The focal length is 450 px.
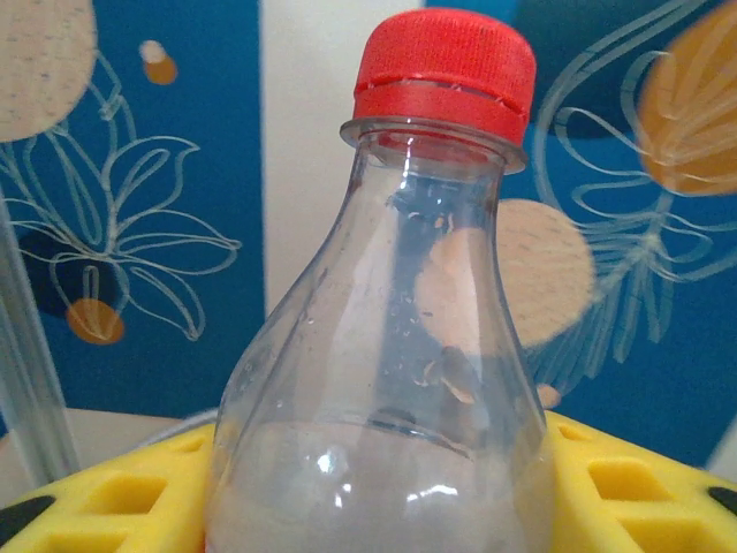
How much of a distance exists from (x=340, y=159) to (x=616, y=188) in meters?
0.245

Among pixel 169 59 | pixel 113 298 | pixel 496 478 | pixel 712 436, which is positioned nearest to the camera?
pixel 496 478

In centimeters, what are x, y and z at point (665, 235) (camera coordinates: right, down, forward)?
(27.4, -3.7, 41.5)

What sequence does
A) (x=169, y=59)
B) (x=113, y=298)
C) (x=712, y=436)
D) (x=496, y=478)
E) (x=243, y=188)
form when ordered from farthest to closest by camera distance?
1. (x=712, y=436)
2. (x=113, y=298)
3. (x=243, y=188)
4. (x=169, y=59)
5. (x=496, y=478)

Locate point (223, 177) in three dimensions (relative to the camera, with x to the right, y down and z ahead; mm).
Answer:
(-131, -88, 409)

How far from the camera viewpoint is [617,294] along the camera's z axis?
446 mm

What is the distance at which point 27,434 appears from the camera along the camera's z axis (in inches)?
20.39

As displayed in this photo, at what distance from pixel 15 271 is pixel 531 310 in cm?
52.3

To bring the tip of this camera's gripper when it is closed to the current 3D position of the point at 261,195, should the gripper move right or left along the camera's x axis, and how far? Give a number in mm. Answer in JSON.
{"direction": "left", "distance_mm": 100}

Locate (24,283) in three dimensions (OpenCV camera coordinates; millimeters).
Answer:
(-356, 8, 463)

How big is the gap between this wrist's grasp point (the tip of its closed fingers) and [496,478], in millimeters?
34

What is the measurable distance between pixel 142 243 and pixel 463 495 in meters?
0.453

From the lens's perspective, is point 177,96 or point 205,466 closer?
point 205,466

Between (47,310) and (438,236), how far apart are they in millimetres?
542

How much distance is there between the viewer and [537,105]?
0.369 meters

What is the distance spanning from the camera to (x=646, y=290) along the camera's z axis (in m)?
0.443

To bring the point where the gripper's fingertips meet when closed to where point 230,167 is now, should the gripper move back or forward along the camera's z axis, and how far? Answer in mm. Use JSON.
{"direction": "forward", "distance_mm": 310}

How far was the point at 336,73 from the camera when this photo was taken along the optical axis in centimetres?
36.5

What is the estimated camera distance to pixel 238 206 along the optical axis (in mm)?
422

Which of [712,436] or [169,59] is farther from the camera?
[712,436]

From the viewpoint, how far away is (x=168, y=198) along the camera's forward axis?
420 millimetres

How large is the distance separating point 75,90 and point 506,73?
0.423 metres

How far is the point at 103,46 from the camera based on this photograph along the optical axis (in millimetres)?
360

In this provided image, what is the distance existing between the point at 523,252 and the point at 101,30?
0.405 metres

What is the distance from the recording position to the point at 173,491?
0.204 ft

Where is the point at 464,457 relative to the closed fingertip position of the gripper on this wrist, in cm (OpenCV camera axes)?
(1.2, -1.0, -3.1)

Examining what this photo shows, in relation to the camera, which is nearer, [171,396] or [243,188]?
[243,188]
